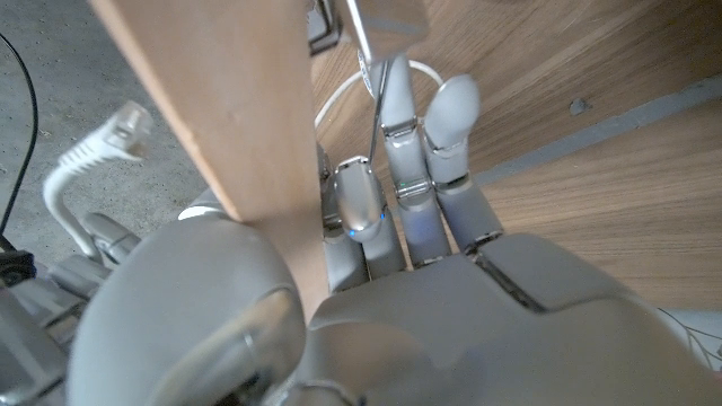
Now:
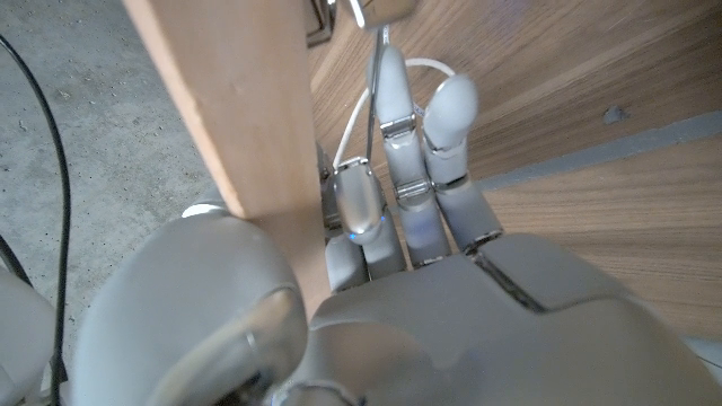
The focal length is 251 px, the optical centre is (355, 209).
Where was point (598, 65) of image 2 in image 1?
[558, 63]
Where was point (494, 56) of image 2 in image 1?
[465, 62]
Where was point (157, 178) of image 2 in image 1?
[145, 209]
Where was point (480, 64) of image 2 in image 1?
[452, 71]
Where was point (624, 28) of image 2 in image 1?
[576, 28]
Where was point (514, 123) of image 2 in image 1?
[490, 122]
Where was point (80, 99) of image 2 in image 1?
[62, 136]
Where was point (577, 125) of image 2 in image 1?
[547, 119]
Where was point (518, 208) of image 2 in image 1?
[503, 202]
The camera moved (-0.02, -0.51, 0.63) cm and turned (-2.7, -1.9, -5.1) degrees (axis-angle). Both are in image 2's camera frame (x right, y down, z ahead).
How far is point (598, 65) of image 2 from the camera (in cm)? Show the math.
Match in image 1: (558, 63)
Lens distortion: small, but non-square pixels can throw off triangulation
Depth by eye: about 20.7 cm
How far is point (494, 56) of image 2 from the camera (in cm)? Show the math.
Match in image 1: (465, 62)
Lens distortion: small, but non-square pixels can throw off triangulation
Depth by eye: about 24.7 cm
